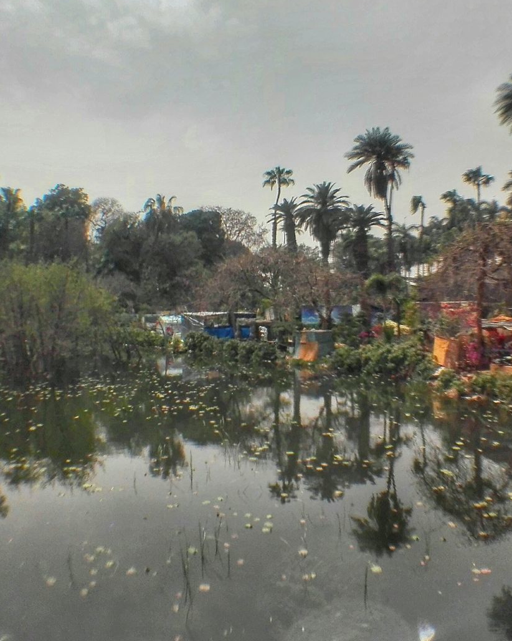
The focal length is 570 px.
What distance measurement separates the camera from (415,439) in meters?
10.4

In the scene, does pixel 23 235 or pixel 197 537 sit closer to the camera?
pixel 197 537

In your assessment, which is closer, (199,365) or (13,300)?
(13,300)

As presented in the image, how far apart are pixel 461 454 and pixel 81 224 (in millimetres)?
49836

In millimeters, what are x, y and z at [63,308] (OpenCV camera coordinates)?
(-6816, -399, 20434)

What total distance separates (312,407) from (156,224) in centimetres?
3709

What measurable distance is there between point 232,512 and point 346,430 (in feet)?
15.9

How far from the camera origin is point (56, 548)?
20.3ft

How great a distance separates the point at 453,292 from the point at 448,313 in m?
0.80

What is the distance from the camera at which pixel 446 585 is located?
505 cm

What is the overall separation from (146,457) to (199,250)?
133ft

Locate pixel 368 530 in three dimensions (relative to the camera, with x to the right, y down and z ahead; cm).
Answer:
(128, 239, 640)

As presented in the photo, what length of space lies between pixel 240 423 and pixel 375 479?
4.55m

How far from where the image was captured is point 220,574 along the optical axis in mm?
5456

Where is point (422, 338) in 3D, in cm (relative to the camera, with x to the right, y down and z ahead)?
(575, 64, 1954)

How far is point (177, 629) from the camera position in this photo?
4.56 meters

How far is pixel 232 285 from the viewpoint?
28.1 meters

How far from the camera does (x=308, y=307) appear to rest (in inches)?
1038

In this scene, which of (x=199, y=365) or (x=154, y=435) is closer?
(x=154, y=435)

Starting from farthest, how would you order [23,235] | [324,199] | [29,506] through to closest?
[23,235], [324,199], [29,506]

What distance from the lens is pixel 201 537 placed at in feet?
20.7

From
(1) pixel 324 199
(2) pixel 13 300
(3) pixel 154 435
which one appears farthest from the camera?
(1) pixel 324 199

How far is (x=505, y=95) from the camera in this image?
27.8 meters
